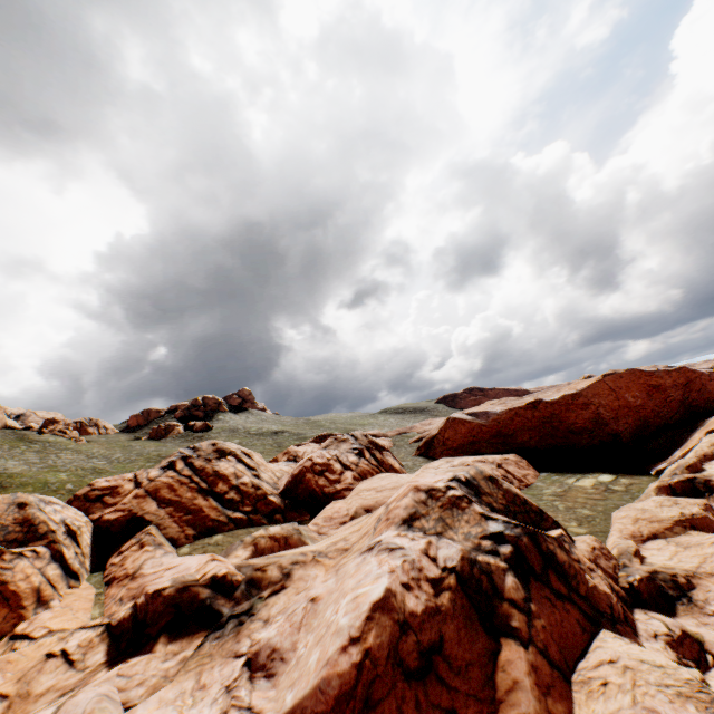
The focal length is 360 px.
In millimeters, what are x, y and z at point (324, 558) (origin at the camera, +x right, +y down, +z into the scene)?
(-1631, 9977, 17688)

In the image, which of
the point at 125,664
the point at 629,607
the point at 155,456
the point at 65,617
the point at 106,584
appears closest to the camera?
the point at 125,664

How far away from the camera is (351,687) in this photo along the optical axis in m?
8.54

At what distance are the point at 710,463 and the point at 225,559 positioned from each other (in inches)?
1348

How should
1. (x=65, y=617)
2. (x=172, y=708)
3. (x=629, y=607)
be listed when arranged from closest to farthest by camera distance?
(x=172, y=708), (x=629, y=607), (x=65, y=617)

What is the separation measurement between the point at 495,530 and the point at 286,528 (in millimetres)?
14800

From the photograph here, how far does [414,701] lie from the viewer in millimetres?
8945

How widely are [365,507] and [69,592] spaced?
61.8ft

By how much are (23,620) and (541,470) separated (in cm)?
4224

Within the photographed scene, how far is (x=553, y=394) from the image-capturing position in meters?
50.7

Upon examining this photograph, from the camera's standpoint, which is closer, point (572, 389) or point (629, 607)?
point (629, 607)

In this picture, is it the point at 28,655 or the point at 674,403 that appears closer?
the point at 28,655

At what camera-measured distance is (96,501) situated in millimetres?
28812

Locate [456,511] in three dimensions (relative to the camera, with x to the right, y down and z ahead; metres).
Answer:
(4.24, 6.57, 15.17)

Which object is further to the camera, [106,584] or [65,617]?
[106,584]

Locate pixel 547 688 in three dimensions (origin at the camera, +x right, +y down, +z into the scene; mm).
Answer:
(5166, 9014, 9695)

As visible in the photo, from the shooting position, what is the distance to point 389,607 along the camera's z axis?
10117 millimetres

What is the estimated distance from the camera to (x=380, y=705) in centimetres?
856

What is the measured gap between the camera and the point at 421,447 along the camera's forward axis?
50.8 m

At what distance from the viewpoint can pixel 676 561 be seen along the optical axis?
16.8 m

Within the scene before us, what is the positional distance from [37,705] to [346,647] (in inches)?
529

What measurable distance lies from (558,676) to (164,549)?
77.1ft

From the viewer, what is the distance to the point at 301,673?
10367mm
